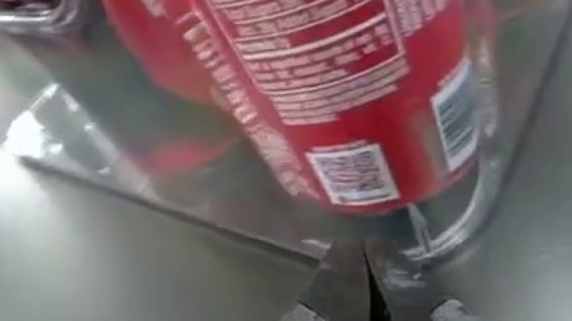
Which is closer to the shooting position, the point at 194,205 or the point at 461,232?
the point at 461,232

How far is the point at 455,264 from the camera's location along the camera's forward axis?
0.432 ft

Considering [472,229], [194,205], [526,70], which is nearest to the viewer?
[472,229]

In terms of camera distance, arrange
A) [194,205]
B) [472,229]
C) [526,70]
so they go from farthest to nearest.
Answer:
1. [194,205]
2. [526,70]
3. [472,229]

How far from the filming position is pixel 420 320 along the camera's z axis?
0.069 meters

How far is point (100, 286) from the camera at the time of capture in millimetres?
178

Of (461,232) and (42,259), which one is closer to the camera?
(461,232)

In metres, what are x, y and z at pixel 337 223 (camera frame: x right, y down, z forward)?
(0.016, 0.019, 0.156)

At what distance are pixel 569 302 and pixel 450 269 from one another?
0.093 feet

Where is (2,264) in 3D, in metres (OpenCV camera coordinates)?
(-0.115, 0.042, 0.209)

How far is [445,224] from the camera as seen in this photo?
5.49 inches

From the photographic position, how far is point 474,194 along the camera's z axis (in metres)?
0.143

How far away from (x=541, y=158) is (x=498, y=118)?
2.1 centimetres

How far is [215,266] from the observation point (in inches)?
6.48

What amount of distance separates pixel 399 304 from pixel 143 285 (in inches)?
4.63

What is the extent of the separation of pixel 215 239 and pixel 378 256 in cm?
9.0

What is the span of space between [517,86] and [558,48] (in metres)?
0.021

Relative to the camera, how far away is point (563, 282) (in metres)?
0.118

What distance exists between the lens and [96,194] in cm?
21.6

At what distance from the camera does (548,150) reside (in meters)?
0.143

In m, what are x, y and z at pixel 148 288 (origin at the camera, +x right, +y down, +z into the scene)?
(-0.045, 0.042, 0.169)

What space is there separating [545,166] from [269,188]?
0.284 ft

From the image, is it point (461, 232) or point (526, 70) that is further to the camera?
point (526, 70)
